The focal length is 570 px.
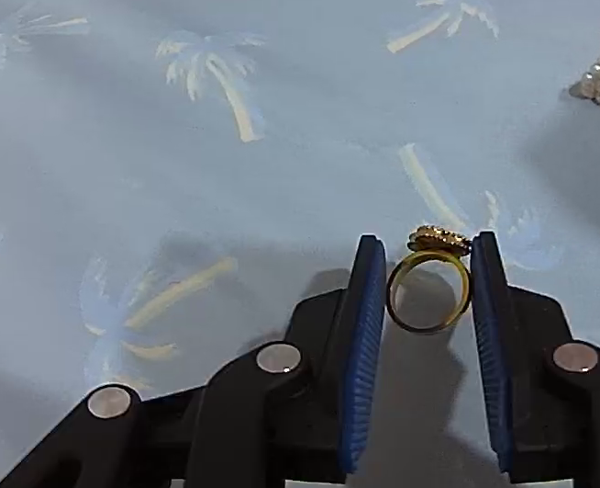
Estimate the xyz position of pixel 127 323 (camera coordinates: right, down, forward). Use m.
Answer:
(-0.046, 0.022, 0.145)

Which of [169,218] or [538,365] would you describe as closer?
[538,365]

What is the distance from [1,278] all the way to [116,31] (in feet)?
0.338

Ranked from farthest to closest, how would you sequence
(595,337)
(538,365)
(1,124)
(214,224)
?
(1,124) > (214,224) > (595,337) > (538,365)

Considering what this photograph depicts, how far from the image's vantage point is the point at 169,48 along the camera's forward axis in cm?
19.1

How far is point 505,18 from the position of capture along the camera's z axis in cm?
18.8

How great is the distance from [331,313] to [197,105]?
4.16 inches

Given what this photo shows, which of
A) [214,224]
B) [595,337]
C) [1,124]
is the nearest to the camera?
[595,337]

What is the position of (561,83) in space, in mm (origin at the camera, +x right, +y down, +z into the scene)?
(89, -53, 171)

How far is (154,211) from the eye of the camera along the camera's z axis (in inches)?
6.30

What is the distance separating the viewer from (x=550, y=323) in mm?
86

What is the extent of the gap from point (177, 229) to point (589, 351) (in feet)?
0.373

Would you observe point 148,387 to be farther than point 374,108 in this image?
No

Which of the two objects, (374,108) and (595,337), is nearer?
(595,337)

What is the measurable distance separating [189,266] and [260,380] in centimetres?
7.7

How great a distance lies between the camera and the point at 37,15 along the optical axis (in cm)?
20.7

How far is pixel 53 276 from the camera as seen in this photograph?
15.3cm

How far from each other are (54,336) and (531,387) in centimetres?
12.1

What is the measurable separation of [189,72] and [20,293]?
93 millimetres

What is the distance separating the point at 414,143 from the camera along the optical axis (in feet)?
0.540

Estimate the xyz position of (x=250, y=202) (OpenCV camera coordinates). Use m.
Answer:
(-0.014, -0.011, 0.159)

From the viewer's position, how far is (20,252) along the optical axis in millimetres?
157

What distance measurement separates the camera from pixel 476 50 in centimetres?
18.2
